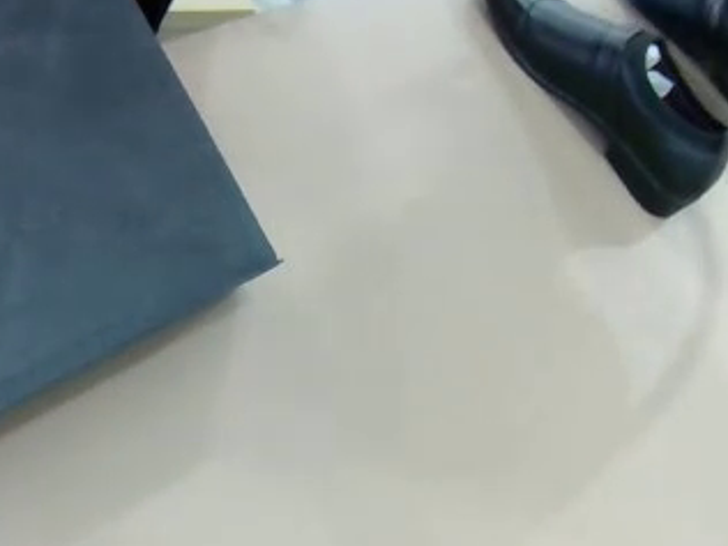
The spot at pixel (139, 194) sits 42 centimeters from the camera.
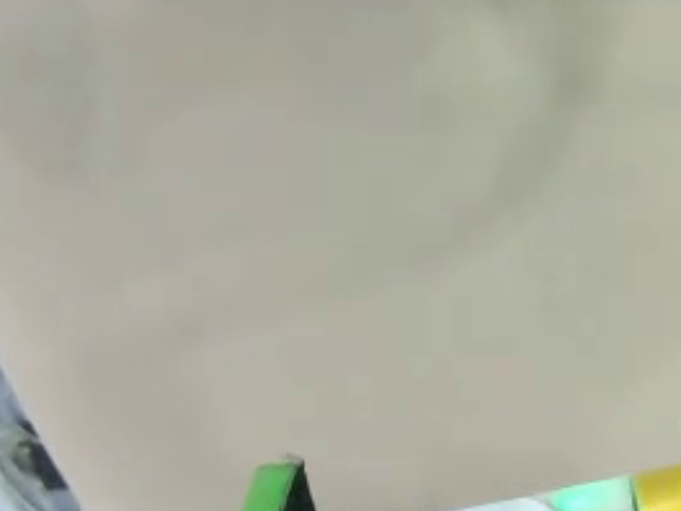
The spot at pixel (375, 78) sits 37 centimeters from the camera.
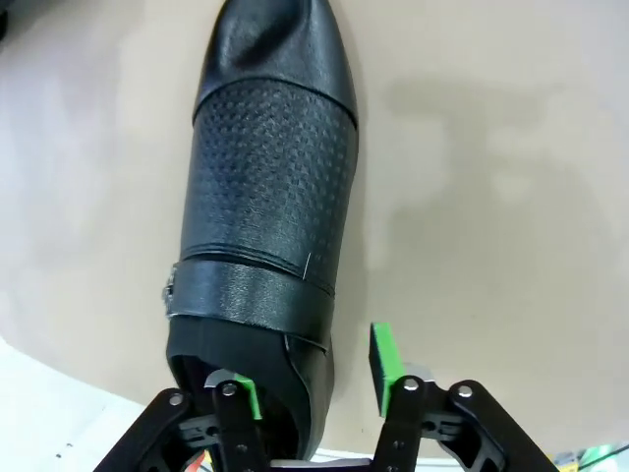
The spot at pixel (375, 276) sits 20 centimeters from the camera.
